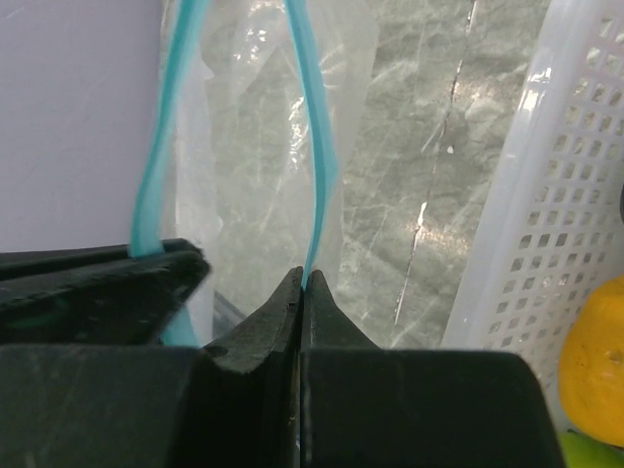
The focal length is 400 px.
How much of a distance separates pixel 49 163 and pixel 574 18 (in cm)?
66.2

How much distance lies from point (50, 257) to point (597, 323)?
220 millimetres

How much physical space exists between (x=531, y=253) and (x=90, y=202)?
25.85 inches

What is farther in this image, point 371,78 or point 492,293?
point 371,78

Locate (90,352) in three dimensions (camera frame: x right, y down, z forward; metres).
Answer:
(-0.019, 0.010, 0.035)

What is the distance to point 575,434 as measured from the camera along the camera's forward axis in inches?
8.71

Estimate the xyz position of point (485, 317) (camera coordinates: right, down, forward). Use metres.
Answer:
(0.076, 0.037, 0.173)

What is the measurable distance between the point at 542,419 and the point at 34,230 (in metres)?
0.722

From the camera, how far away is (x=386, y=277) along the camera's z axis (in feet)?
1.099

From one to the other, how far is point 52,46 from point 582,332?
67.7 centimetres

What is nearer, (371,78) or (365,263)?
(371,78)

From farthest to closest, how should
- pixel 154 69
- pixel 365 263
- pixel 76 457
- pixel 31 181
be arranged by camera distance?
pixel 154 69, pixel 31 181, pixel 365 263, pixel 76 457

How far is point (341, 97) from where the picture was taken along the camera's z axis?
0.333 m

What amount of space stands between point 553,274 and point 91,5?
2.176ft

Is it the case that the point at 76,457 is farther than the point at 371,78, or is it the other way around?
the point at 371,78

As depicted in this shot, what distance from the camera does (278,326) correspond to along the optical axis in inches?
3.59

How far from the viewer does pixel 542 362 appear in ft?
0.710

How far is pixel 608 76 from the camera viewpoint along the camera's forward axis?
0.149 metres

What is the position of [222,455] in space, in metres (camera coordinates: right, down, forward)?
(-0.010, 0.025, 0.044)

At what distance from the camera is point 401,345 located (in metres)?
0.331

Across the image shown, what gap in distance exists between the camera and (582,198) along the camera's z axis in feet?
0.570

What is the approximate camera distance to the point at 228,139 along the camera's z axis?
0.491 m

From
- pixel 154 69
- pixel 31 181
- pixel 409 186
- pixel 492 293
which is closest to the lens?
pixel 492 293
